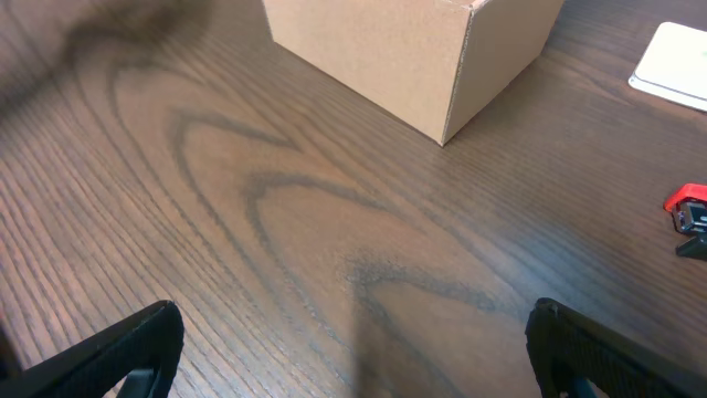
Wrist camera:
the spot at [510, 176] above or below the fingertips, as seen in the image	above
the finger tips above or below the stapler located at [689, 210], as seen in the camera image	below
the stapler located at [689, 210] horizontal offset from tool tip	right 187 mm
